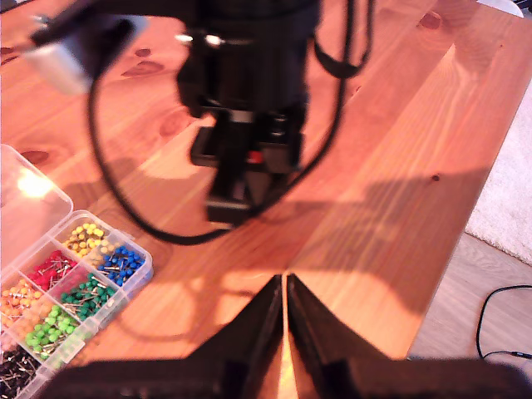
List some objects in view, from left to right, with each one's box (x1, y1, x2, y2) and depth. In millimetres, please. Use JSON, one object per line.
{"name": "clear plastic compartment box", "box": [0, 145, 153, 399], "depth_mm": 224}
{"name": "white rug", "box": [466, 83, 532, 265], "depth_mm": 1182}

